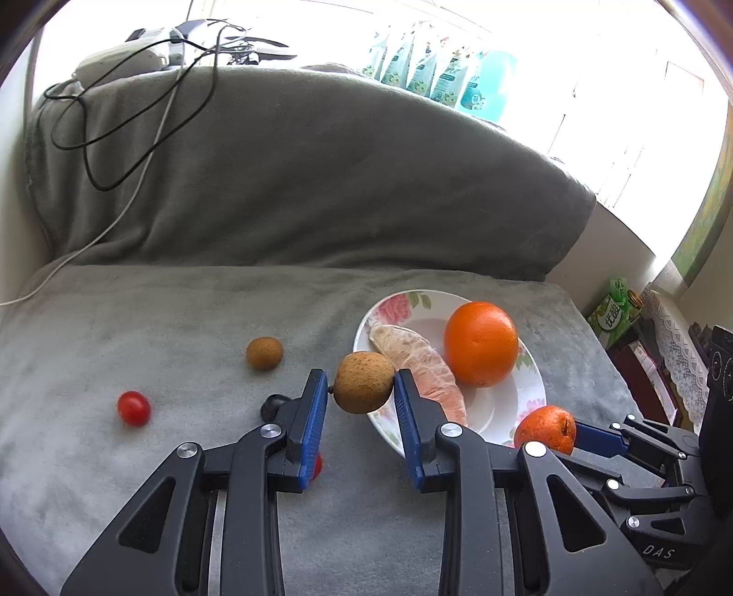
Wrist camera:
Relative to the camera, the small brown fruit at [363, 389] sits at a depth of 11.4 centimeters.
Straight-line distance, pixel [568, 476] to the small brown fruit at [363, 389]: 8.5 centimeters.
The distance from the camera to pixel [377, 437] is 18.4 centimeters.
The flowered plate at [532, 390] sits 21.4 centimeters from the camera.
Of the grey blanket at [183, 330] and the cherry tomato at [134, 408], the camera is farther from the grey blanket.
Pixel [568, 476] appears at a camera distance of 5.0 centimeters.
